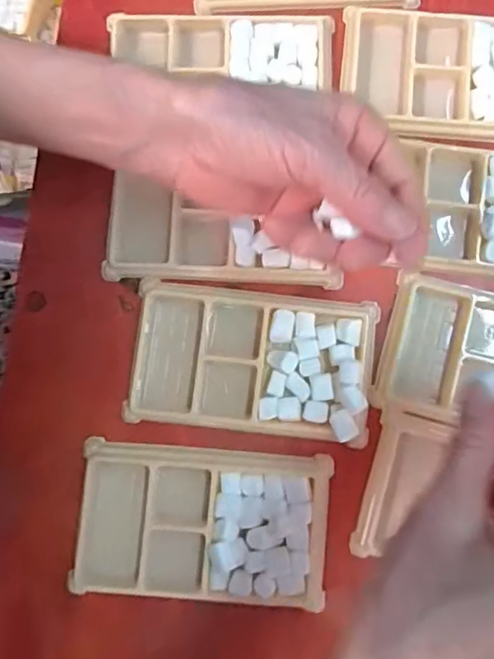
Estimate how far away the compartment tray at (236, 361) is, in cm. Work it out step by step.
Endpoints: (134, 352), (371, 375)
True span: about 13.3 cm
Apparent span = sqrt((371 - 134)^2 + (375 - 352)^2) = 238 px
Focal length: about 550 px
Depth = focal length * true span / apparent span = 550 * 13.3 / 238 = 30.7 cm
